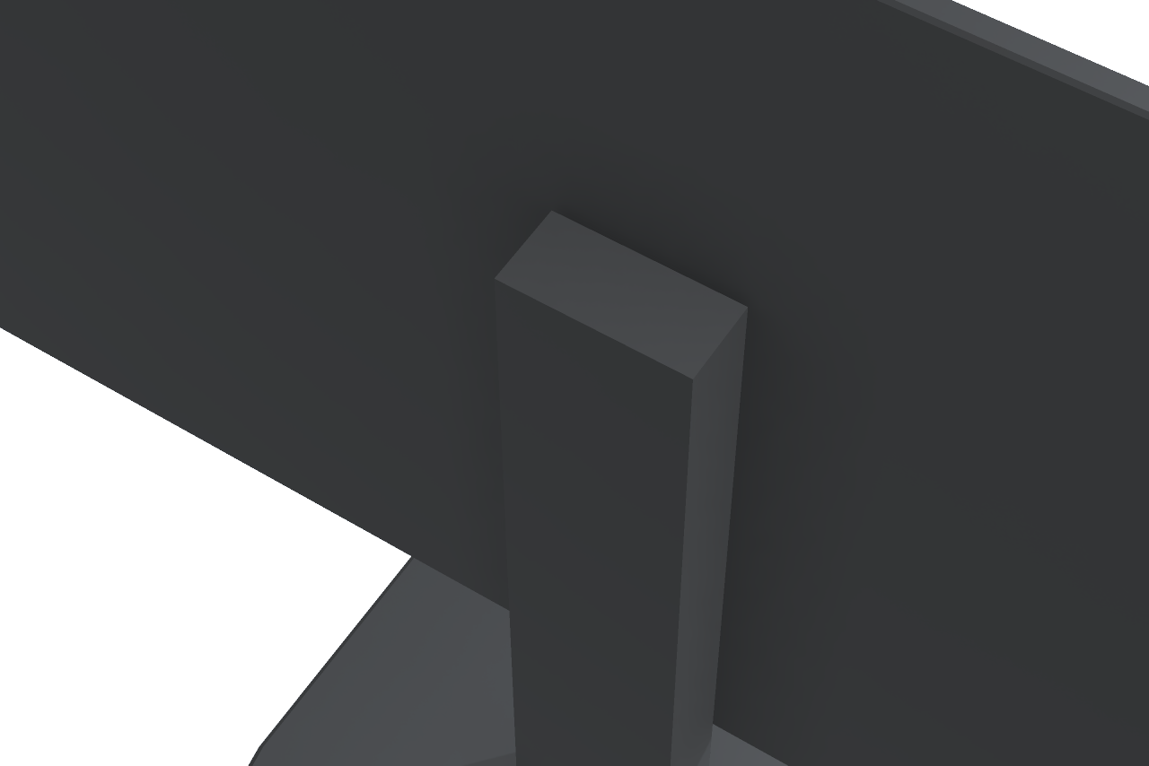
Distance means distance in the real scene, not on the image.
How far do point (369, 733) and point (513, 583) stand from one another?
14.6 centimetres

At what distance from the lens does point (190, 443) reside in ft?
3.021

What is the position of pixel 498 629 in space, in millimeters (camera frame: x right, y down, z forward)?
(-26, 83, 864)

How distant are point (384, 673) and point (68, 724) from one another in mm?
107

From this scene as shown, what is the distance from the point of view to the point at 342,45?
2.045ft

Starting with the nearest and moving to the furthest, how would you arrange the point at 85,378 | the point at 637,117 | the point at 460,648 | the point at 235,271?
the point at 637,117 → the point at 235,271 → the point at 460,648 → the point at 85,378

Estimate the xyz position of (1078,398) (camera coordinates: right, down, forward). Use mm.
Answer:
(110, 3, 560)

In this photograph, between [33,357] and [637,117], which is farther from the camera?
[33,357]

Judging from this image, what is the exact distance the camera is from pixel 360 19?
61.1 cm

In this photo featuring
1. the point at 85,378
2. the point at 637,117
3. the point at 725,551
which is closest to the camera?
the point at 637,117

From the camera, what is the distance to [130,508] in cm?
90.5

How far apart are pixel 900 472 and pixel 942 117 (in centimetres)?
12.5

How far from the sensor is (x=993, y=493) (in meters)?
0.603

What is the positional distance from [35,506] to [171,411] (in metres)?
0.102

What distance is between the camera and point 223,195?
0.710 m

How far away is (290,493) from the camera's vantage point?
0.908 m

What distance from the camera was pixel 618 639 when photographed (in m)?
0.706

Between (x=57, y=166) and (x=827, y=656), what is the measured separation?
266 mm

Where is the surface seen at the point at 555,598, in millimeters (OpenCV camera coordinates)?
(-5, 60, 710)

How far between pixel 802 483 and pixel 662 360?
0.237 feet

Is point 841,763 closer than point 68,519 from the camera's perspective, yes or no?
Yes

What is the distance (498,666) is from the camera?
2.805 feet

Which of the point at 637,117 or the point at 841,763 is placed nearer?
the point at 637,117
